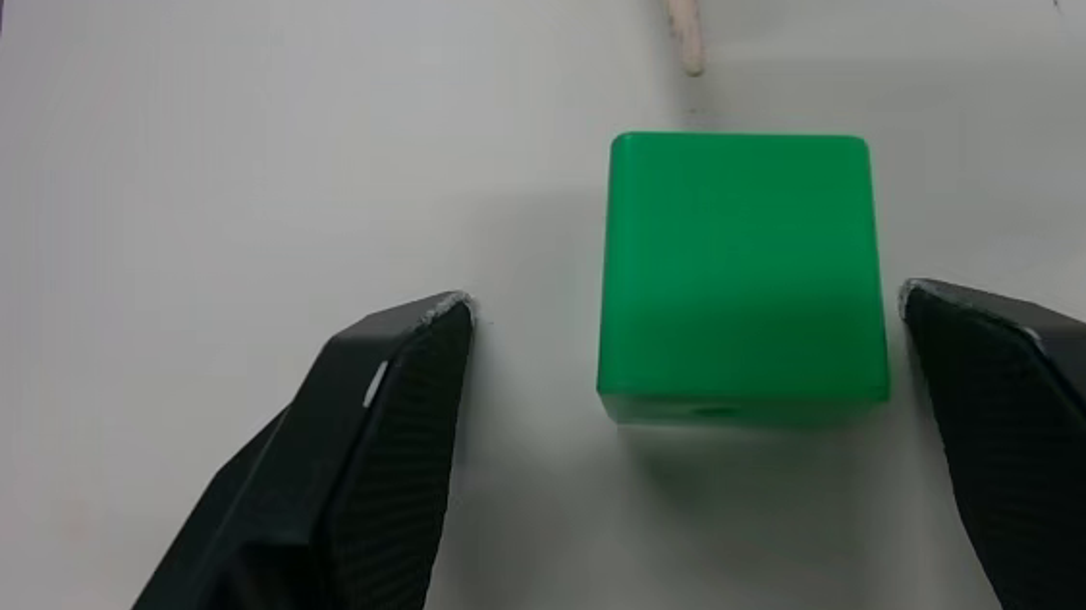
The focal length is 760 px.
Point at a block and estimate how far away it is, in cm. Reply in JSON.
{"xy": [743, 292], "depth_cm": 8.0}
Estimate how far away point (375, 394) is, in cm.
7.1
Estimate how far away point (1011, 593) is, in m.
0.079
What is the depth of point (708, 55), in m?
0.116
